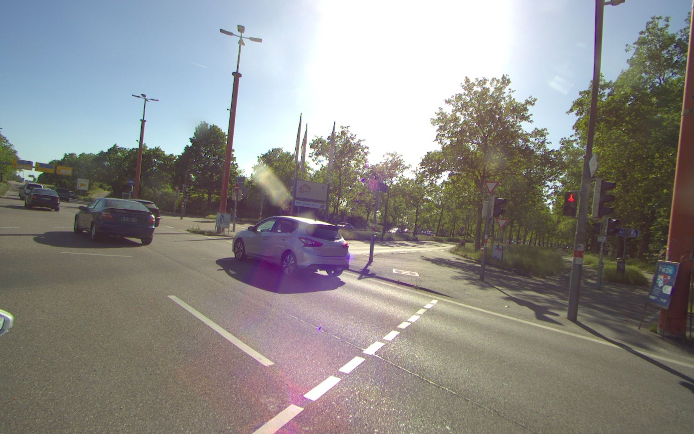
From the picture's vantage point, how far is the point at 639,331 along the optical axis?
25.2ft

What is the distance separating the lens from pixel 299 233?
30.5ft

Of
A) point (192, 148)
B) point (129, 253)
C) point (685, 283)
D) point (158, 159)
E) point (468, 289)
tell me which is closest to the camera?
point (685, 283)

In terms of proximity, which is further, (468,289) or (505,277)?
(505,277)

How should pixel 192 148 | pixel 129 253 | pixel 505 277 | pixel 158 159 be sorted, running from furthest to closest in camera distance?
pixel 158 159 > pixel 192 148 > pixel 505 277 > pixel 129 253

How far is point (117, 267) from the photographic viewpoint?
25.0ft

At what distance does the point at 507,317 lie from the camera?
7718mm

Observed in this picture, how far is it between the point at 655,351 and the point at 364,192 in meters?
46.3

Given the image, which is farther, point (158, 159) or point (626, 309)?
point (158, 159)

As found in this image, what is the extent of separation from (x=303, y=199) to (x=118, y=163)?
63.2m

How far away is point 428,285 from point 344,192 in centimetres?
2657

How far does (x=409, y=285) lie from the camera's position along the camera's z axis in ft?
33.9

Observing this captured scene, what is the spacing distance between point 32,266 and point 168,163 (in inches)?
2255

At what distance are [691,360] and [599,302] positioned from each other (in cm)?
660

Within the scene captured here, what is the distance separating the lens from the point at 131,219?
35.9 feet

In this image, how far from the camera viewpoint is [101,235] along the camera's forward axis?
10647 millimetres

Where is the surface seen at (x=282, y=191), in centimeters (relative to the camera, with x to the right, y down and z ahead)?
(-1178, -601, 6378)

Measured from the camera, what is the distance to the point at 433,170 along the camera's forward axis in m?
31.8

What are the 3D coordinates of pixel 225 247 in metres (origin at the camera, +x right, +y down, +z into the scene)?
(-4.99, 0.82, 14.51)

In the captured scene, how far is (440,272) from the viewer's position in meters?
14.7

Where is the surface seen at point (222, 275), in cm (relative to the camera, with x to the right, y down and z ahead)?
(-297, 109, 839)

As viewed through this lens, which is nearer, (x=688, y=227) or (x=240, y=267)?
(x=688, y=227)

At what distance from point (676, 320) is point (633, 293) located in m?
9.97
